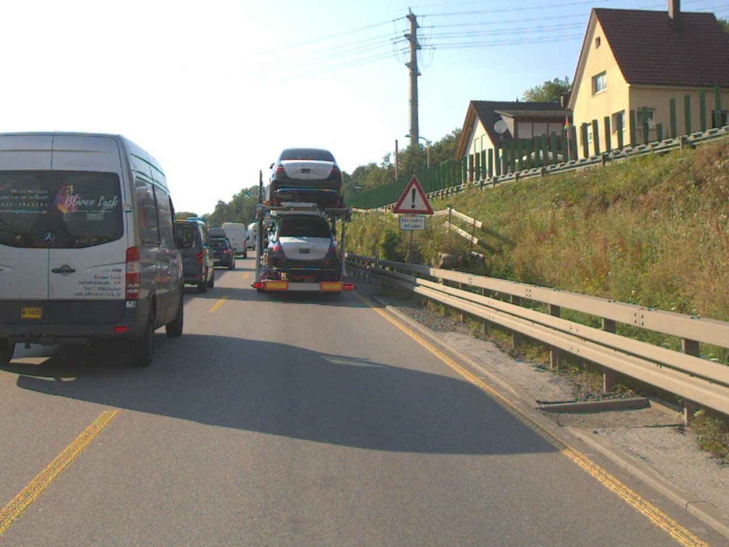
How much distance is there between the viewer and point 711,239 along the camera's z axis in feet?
53.0

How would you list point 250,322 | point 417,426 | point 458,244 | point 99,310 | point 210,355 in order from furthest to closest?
point 458,244 → point 250,322 → point 210,355 → point 99,310 → point 417,426

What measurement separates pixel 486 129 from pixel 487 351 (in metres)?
64.8

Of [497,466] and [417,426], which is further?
[417,426]

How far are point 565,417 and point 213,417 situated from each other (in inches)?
127

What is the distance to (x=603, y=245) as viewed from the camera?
793 inches

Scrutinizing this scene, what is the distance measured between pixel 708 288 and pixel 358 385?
239 inches

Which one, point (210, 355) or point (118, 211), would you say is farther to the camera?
point (210, 355)

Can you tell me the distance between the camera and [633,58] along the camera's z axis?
193 feet

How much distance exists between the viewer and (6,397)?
921 cm

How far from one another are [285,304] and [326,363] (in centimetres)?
1128

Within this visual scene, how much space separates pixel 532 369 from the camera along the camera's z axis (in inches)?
447

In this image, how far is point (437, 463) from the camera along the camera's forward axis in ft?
22.3

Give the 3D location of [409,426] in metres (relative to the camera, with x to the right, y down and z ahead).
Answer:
(0.38, 1.21, 8.20)

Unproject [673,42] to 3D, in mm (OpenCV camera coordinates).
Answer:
(18861, -13441, 60411)

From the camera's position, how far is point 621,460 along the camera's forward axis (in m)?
7.00

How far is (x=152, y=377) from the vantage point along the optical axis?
10.8 m

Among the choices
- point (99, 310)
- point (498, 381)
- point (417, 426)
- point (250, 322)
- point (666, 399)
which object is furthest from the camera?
point (250, 322)

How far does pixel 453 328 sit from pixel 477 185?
27766mm

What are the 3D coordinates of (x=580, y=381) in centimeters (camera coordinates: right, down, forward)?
(229, 109, 1062)

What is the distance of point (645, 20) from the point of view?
61.3 metres

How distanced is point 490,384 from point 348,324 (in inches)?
301
